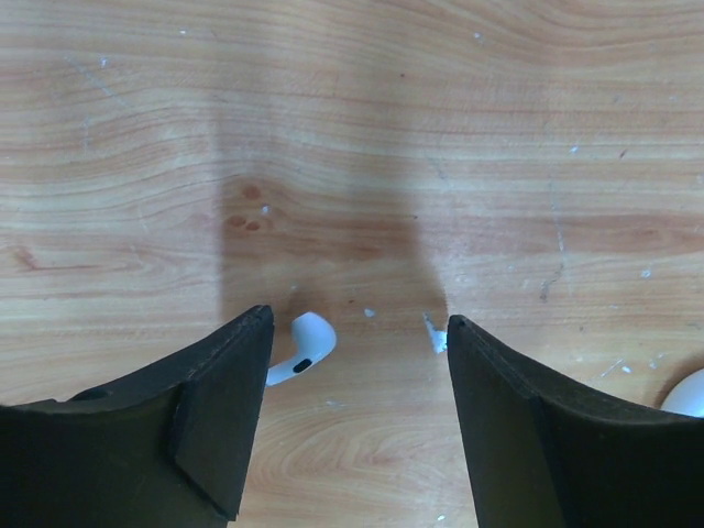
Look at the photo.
[request] what depth is the surface at 18,201 at
Answer in inches. Digits only.
[reply] 5.3
[request] what depth is the surface at 338,377 at
Answer in inches. Digits only.
[reply] 6.4
[request] what depth is the surface at 551,432 at
Answer in inches. Digits only.
[reply] 2.6
[request] what depth is the surface at 122,399 at
Answer in inches. Digits only.
[reply] 2.8
[request] what depth is the surface at 317,158 at
Answer in inches. Digits only.
[reply] 5.5
